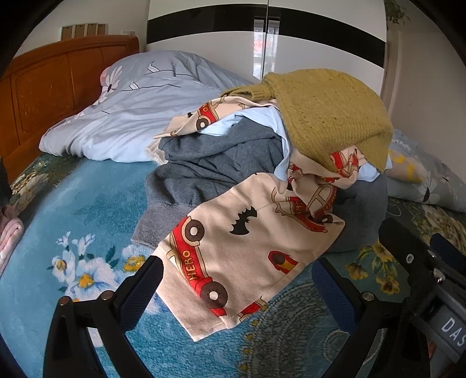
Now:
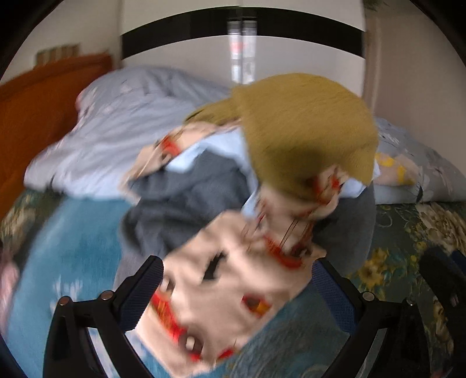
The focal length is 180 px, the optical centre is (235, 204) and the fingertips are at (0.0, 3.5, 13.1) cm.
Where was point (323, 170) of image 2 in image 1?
[346, 147]
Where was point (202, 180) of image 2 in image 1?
[237, 144]
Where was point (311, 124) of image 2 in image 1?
[337, 108]
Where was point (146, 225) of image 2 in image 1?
[176, 180]
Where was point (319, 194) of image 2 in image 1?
[342, 168]
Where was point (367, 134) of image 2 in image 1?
[383, 123]
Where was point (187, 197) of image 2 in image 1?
[220, 158]
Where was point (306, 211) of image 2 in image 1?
[330, 179]
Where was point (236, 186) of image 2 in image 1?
[269, 152]
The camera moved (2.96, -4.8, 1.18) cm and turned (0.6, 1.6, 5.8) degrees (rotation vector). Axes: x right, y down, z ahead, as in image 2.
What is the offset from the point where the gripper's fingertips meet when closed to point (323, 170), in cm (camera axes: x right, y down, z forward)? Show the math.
Match in image 1: (346, 147)
Lens distortion: too large to triangulate
Depth: about 18.3 cm
Right of the camera: about 9.9 cm
Down from the camera: about -3.8 cm
From the fingertips = (right, down, depth) - fingertips = (9.9, -3.8, 18.3) - (0.0, 3.5, 13.1) = (9.9, -7.3, 5.2) cm
Between the fingers? no
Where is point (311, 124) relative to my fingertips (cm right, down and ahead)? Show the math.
Match in image 1: (337, 108)
Lens distortion: too large to triangulate
Depth: about 17.0 cm
Right of the camera: about 8.3 cm
Down from the camera: about -8.7 cm
From the fingertips = (right, down, depth) - fingertips = (8.3, -8.7, 17.0) - (0.0, 3.5, 13.1) = (8.3, -12.2, 3.9) cm
Between the fingers? no
